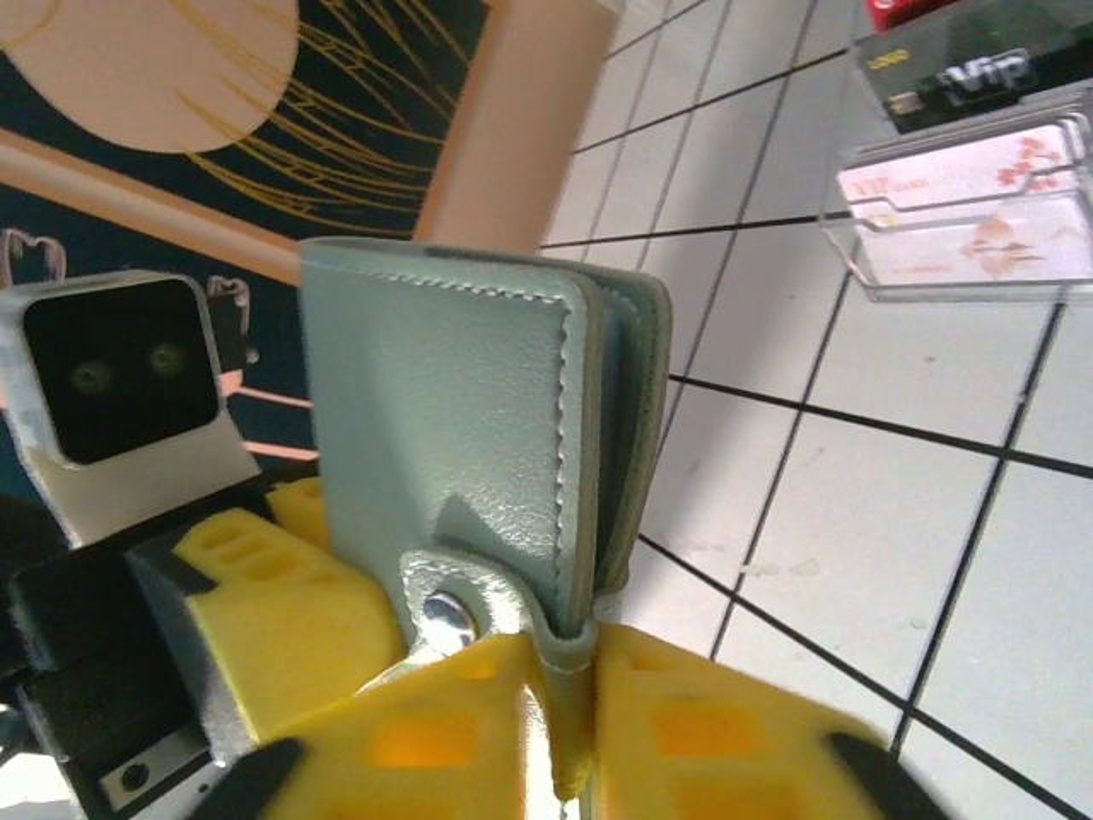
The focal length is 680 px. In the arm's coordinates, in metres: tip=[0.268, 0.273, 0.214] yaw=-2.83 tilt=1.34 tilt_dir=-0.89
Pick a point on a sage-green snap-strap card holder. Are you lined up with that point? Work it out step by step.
Sage-green snap-strap card holder: at (487, 388)
Spot straight below the gripper: right of the image
Gap right in the image ≈ 0.019 m (as if seen from straight overhead; perspective puts the point's pixel left of the landing spot)
Gap up in the image ≈ 0.027 m
Image right, in the arm's axes = (cos(yaw), sin(yaw)) = (cos(-2.83), sin(-2.83)) = (-0.952, -0.307)
Image up, in the arm's axes = (-sin(yaw), cos(yaw)) = (0.307, -0.952)
Move = gap right × image right + gap up × image up = 0.019 × (-0.952, -0.307) + 0.027 × (0.307, -0.952) = (-0.010, -0.032) m
Goal = tip + move = (0.268, 0.273) + (-0.010, -0.032) = (0.258, 0.241) m
Length of the move = √((-0.010)² + (-0.032)²) = 0.034 m
Lined up (within 0.02 m)? 0.034 ≥ 0.02, so no
